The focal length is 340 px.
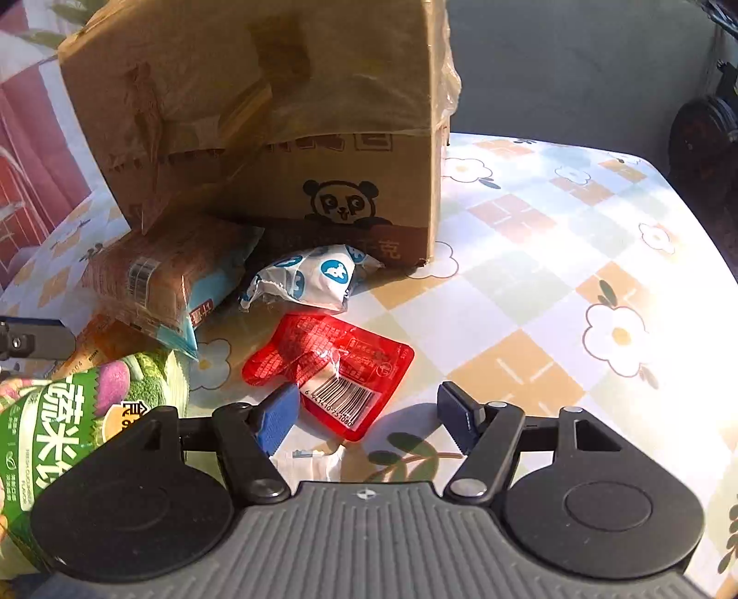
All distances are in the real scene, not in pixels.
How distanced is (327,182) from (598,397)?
0.194 metres

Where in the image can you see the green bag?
(60, 424)

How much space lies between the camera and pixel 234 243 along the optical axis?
0.209 m

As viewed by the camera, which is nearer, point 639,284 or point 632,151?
point 639,284

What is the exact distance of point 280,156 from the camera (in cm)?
18.4

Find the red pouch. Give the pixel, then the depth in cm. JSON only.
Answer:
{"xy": [332, 364], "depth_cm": 17.2}

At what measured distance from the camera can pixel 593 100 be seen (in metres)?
1.041

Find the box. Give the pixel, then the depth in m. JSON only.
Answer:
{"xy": [258, 115], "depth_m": 0.156}

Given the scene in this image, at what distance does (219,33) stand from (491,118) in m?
1.435

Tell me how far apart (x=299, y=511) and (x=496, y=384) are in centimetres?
14.1

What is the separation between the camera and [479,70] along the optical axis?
108.4 centimetres

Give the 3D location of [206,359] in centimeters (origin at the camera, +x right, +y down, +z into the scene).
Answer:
(-10.0, 3.4, 19.8)

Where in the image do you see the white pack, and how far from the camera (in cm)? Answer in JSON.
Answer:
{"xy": [313, 281], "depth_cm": 17.5}

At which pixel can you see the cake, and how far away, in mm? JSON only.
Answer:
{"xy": [161, 281], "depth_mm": 160}

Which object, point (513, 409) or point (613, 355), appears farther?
point (613, 355)

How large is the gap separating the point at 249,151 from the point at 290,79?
0.052m

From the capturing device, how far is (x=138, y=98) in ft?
0.534

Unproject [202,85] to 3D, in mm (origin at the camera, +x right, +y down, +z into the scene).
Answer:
(-94, -125, 151)

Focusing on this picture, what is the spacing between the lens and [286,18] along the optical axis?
0.116 metres

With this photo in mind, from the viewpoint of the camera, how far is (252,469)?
0.203 feet

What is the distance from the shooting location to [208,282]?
18.3 centimetres

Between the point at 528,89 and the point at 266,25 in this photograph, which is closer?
the point at 266,25
